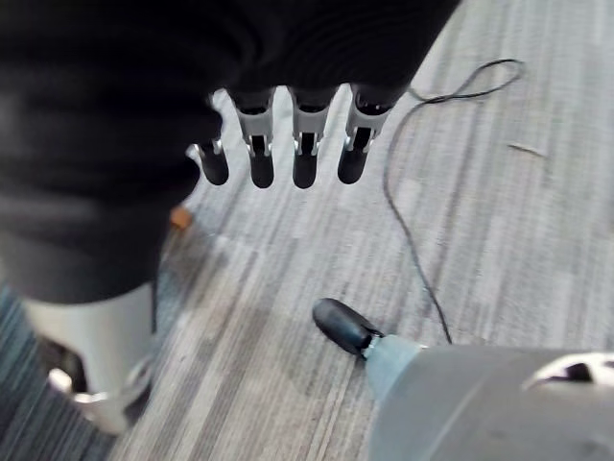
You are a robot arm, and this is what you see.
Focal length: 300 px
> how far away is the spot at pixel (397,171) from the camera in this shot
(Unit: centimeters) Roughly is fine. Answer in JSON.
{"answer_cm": 62}
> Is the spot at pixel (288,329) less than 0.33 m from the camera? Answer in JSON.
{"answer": false}
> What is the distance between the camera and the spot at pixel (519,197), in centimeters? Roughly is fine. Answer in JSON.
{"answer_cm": 59}
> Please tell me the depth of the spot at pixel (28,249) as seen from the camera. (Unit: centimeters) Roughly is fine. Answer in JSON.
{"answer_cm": 8}
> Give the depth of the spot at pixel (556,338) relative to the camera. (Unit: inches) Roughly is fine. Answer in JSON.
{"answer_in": 20}
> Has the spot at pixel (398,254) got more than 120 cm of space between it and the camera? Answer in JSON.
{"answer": false}
